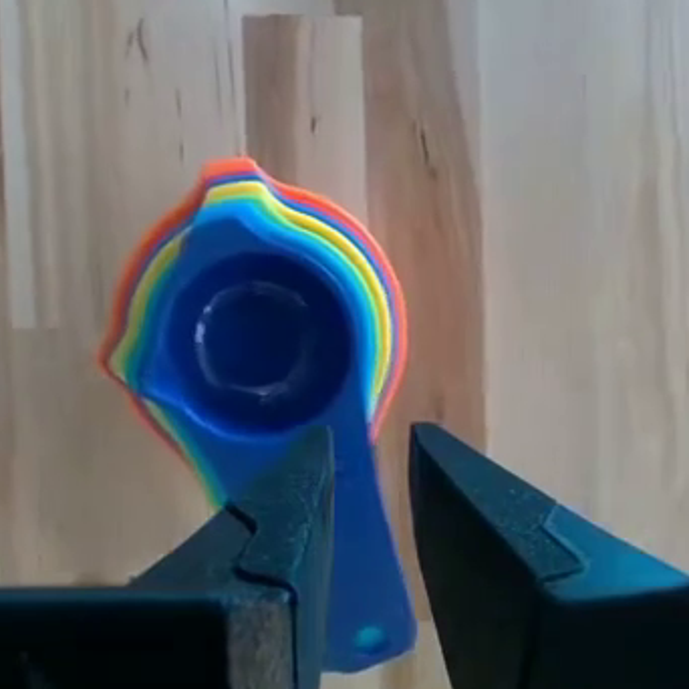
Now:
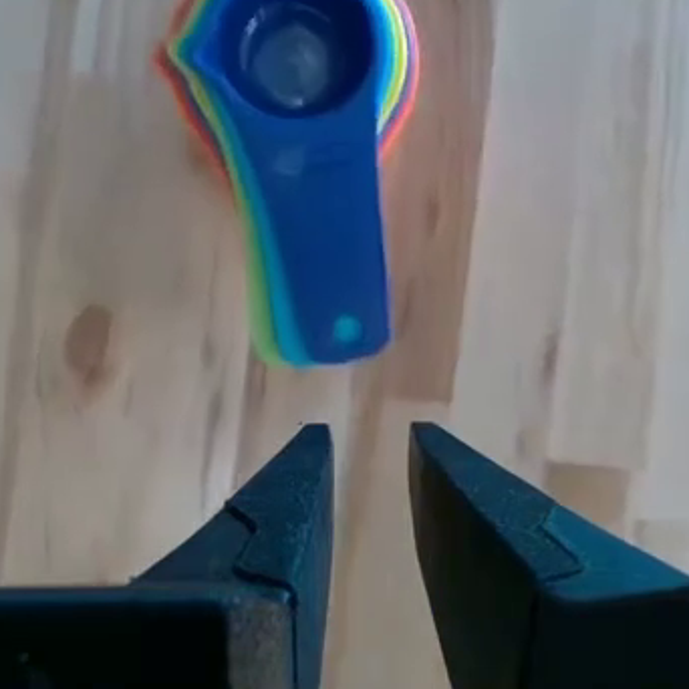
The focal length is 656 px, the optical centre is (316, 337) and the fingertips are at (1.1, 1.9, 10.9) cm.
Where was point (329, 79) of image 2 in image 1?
[305, 368]
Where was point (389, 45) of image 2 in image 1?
[371, 331]
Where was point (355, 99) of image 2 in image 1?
[338, 402]
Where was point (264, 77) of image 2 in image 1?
[230, 375]
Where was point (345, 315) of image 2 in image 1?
[365, 625]
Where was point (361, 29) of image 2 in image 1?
[337, 324]
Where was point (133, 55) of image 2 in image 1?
[83, 302]
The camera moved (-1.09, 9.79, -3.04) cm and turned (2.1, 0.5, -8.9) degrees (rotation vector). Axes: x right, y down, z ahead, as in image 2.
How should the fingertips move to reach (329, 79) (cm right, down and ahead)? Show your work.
Match in image 1: (305, 368)
Lens distortion: small
Without the rotation = (305, 368) rotated by (-2.1, -0.5, 8.9) degrees = (293, 390)
Disparity in y = 390 - 79 = 311 px
Pixels from centre = 390 - 337 = 53 px
Depth = (focal length × move down - pixels from centre × move ahead) / disparity = (656 × 9.79 - 53 × (-3.04)) / 311 = (6422.24 - (-161.12)) / 311 = 6583.36 / 311 = 21.2 cm
Right of the camera = (x - centre x) × depth / focal length = (329 - 316) × 21.2 / 656 = 0.4 cm
Down from the camera = (y - centre y) × depth / focal length = (79 - 337) × 21.2 / 656 = -8.3 cm
From the fingertips = (right, down, depth) - fingertips = (0.4, -8.3, 21.2) - (1.1, 1.9, 10.9) = (-0.7, -10.2, 10.3) cm
Would closing now pinch that exact spot? no
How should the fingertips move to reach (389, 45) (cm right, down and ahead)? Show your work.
Match in image 1: (371, 331)
Lens distortion: small
Without the rotation = (371, 331) rotated by (-2.1, -0.5, 8.9) degrees = (364, 363)
Disparity in y = 363 - 45 = 318 px
Pixels from centre = 363 - 337 = 26 px
Depth = (focal length × move down - pixels from centre × move ahead) / disparity = (656 × 9.79 - 26 × (-3.04)) / 318 = (6422.24 - (-79.04)) / 318 = 6501.28 / 318 = 20.4 cm
Right of the camera = (x - centre x) × depth / focal length = (389 - 316) × 20.4 / 656 = 2.3 cm
Down from the camera = (y - centre y) × depth / focal length = (45 - 337) × 20.4 / 656 = -9.1 cm
From the fingertips = (right, down, depth) - fingertips = (2.3, -9.1, 20.4) - (1.1, 1.9, 10.9) = (1.2, -11.0, 9.5) cm
Would closing now pinch that exact spot? no
